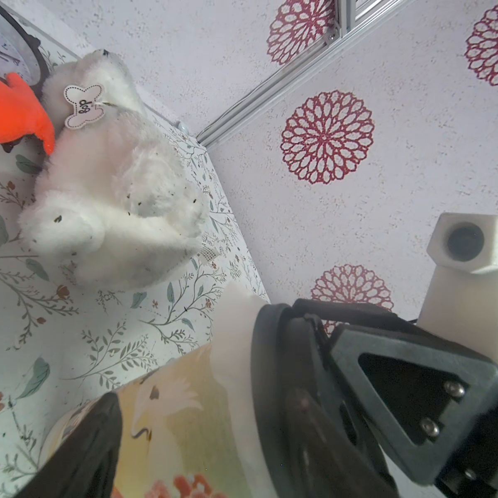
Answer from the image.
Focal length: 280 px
Question: Cropping away the lower part of the picture bit by bit, which of the paper tag at (89, 109) or the plush dog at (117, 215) is the last to remain?
Answer: The paper tag.

Question: As a diptych made by cutting this image in two, which panel omits the plush dog, left or right?
Answer: Right.

